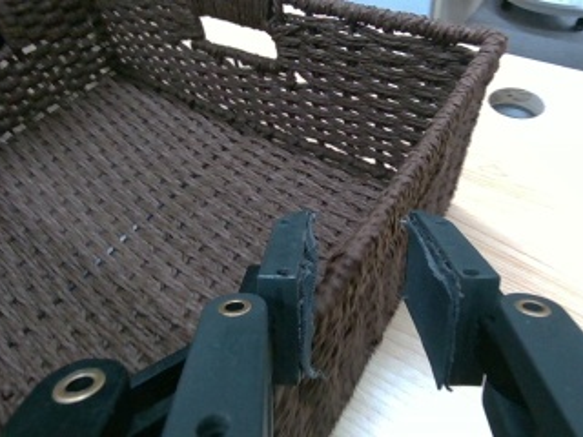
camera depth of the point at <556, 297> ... 9 in
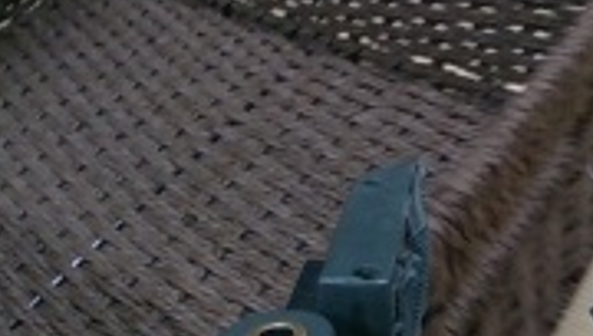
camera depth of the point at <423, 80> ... 14 in
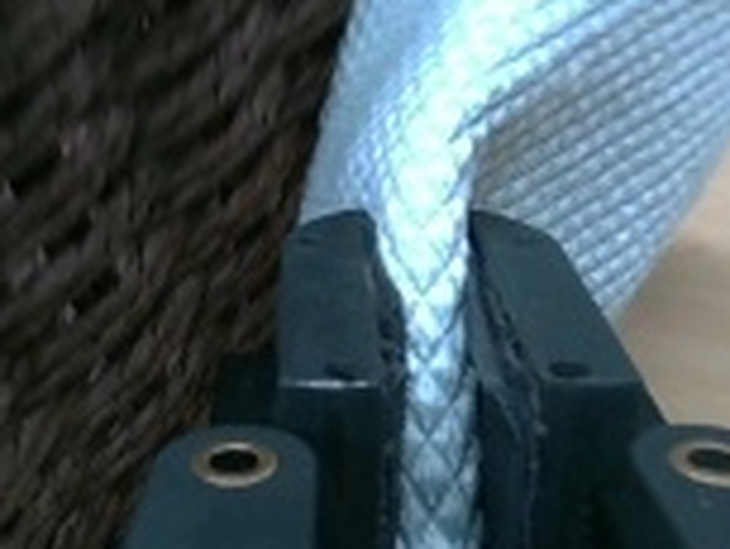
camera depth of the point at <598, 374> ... 3 in
